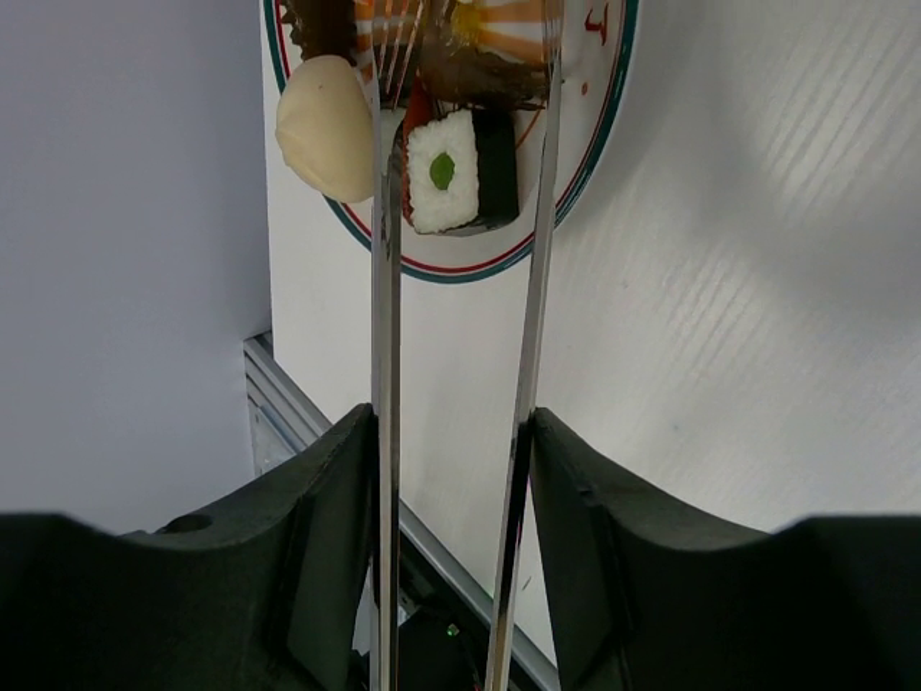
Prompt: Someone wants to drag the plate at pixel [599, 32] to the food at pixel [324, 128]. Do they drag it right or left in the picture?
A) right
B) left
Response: B

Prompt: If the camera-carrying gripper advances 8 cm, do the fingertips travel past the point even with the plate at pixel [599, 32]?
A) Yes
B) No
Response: B

